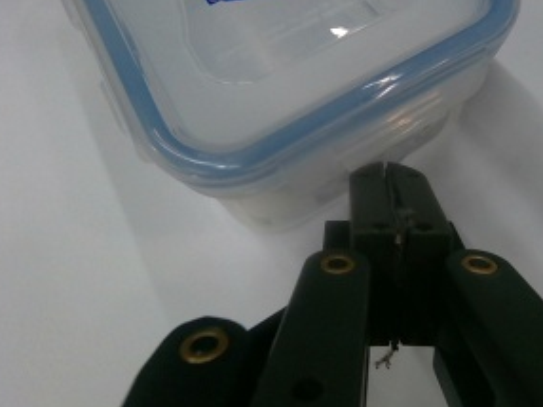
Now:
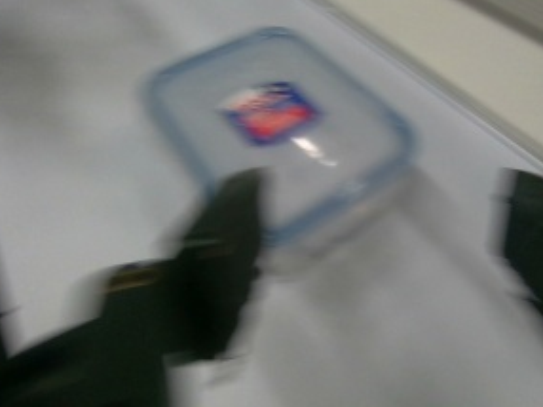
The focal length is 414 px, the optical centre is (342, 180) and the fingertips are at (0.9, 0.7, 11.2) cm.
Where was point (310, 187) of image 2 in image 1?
[314, 75]
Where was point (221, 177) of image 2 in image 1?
[150, 55]
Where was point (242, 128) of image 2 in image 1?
out of view
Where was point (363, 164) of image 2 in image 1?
[413, 36]
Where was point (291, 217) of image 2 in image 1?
[270, 131]
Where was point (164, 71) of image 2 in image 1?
out of view
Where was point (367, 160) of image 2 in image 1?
[421, 29]
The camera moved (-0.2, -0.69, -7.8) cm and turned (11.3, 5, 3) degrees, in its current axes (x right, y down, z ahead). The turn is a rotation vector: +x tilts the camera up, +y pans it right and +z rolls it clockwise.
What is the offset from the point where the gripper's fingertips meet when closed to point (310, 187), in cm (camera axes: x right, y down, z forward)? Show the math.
Match in image 1: (314, 75)
Lens distortion: small
Without the rotation = (314, 75) rotated by (-11.3, -5, -3) degrees = (275, 161)
Parallax in x = 275 - 310 = -35 px
Pixels from centre = 275 - 342 = -67 px
Depth = (focal length * move right - pixels from centre * move ahead) / parallax = (414 * (-0.2) - (-67) * (-7.8)) / (-35) = (-82.8 - 522.6) / (-35) = -605.4 / (-35) = 17.3 cm
Right of the camera = (x - centre x) * depth / focal length = (310 - 342) * 17.3 / 414 = -1.3 cm
Down from the camera = (y - centre y) * depth / focal length = (187 - 180) * 17.3 / 414 = 0.3 cm
Offset = (right, down, depth) - fingertips = (-1.3, 0.3, 17.3) - (0.9, 0.7, 11.2) = (-2.2, -0.4, 6.1) cm
If I closed now, would that point be between the fingertips? no
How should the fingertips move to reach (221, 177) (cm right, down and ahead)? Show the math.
Match in image 1: (150, 55)
Lens distortion: small
Without the rotation = (150, 55) rotated by (-11.3, -5, -3) degrees = (108, 148)
Parallax in x = 108 - 221 = -113 px
Pixels from centre = 108 - 342 = -234 px
Depth = (focal length * move right - pixels from centre * move ahead) / parallax = (414 * (-0.2) - (-234) * (-7.8)) / (-113) = (-82.8 - 1825.2) / (-113) = -1908 / (-113) = 16.9 cm
Right of the camera = (x - centre x) * depth / focal length = (221 - 342) * 16.9 / 414 = -4.9 cm
Down from the camera = (y - centre y) * depth / focal length = (177 - 180) * 16.9 / 414 = -0.1 cm
Offset = (right, down, depth) - fingertips = (-4.9, -0.1, 16.9) - (0.9, 0.7, 11.2) = (-5.8, -0.8, 5.7) cm
If I closed now, would that point be between the fingertips? no
